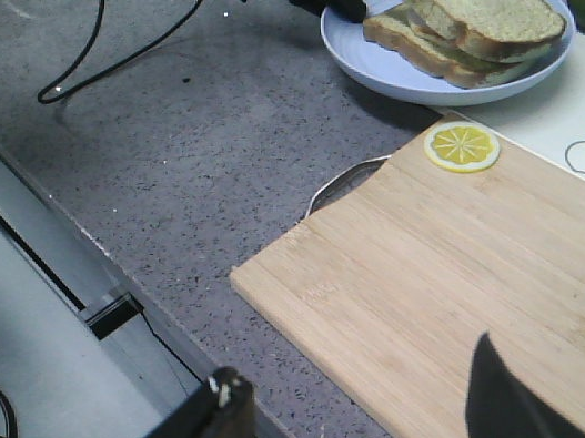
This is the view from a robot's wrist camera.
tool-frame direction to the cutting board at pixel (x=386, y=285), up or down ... Down.
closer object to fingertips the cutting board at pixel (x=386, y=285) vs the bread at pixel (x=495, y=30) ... The cutting board.
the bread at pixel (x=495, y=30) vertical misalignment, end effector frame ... Up 8.3 cm.
